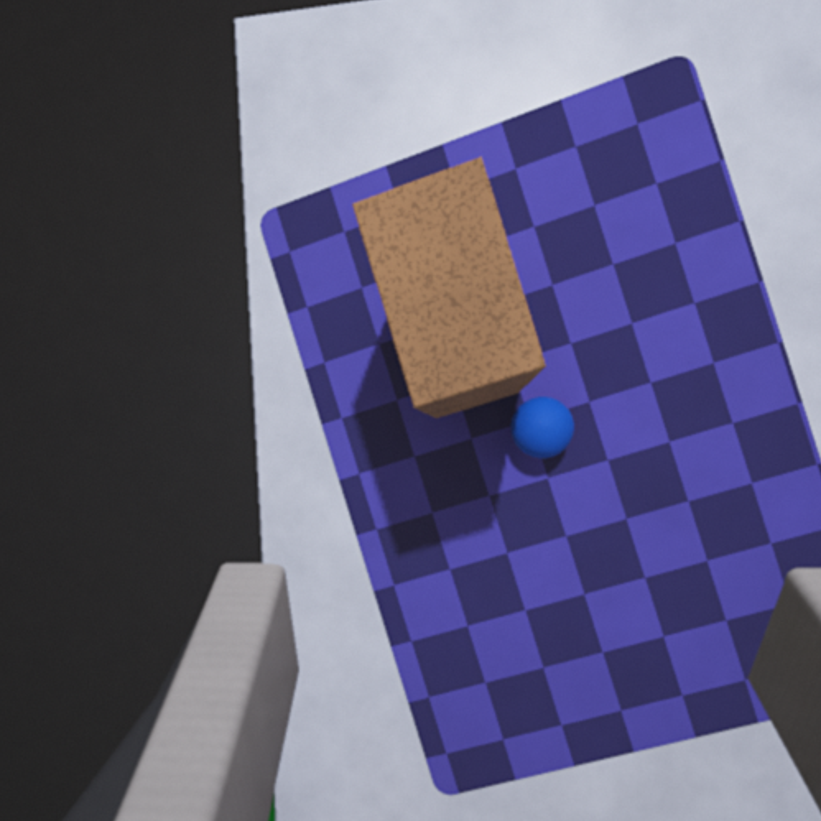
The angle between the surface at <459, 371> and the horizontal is 0°.
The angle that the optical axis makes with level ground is 84°.
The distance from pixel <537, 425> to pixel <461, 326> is 15 cm.
